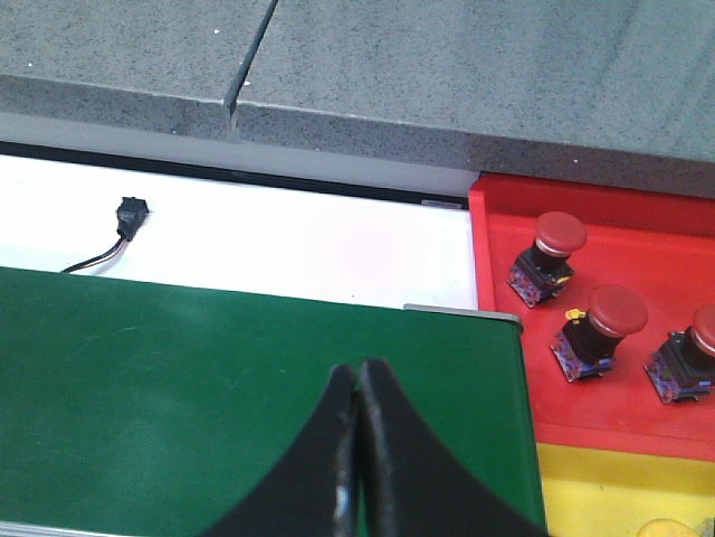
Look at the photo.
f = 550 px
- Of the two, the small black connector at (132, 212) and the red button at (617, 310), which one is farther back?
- the small black connector
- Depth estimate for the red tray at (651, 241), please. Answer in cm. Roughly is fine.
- 51 cm
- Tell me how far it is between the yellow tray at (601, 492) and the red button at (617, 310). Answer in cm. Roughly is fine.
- 12 cm
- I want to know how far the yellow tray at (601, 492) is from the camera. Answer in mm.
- 356 mm
